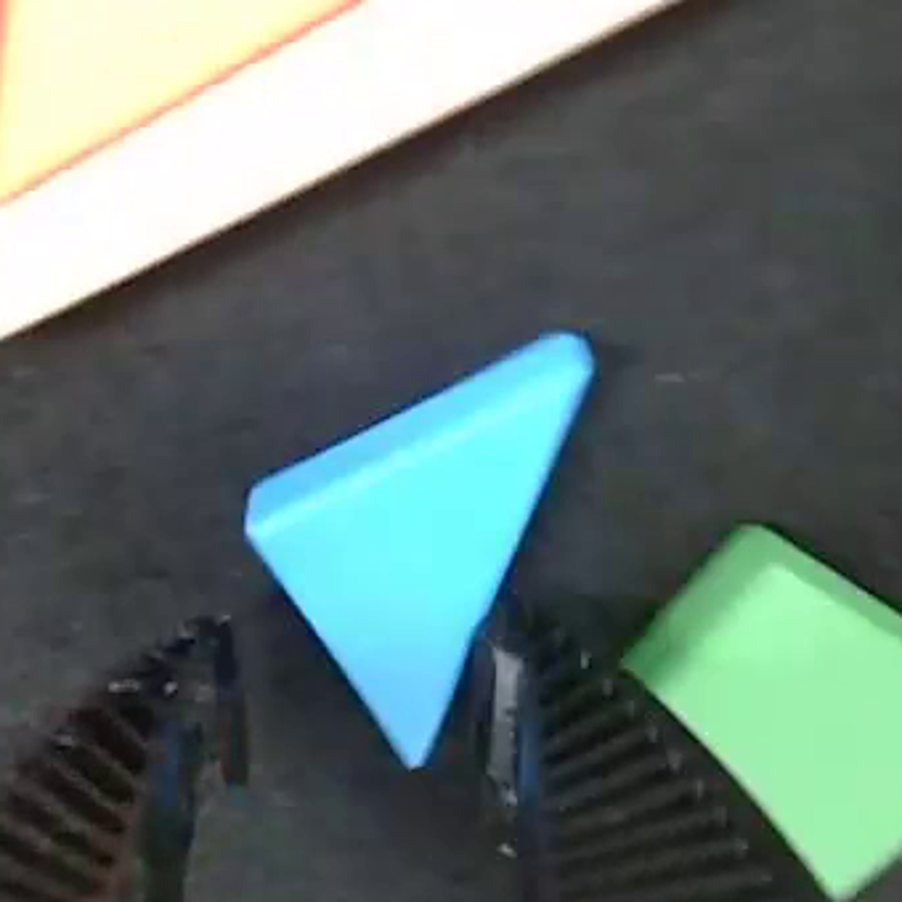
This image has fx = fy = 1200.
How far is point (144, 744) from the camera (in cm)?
11.0
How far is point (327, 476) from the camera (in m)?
0.114
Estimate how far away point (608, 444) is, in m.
0.114
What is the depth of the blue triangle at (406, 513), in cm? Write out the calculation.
Actual size ≈ 2.3 cm
Endpoints: (295, 465), (511, 559)
Size in the image = sqrt((511 - 295)^2 + (559 - 465)^2) = 236 px
Distance = focal length * actual size / size in the image = 1200 * 2.3 / 236 = 11.7 cm
